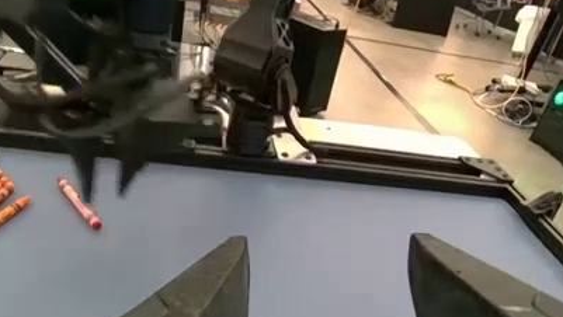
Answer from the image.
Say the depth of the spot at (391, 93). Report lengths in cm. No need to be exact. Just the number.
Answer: 367
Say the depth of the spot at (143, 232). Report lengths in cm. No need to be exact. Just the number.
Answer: 43
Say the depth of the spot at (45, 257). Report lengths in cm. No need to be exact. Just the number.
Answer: 38
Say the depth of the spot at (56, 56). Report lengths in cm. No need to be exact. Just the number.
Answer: 30
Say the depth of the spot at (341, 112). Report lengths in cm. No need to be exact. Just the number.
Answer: 308
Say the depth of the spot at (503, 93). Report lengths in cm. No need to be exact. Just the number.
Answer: 393
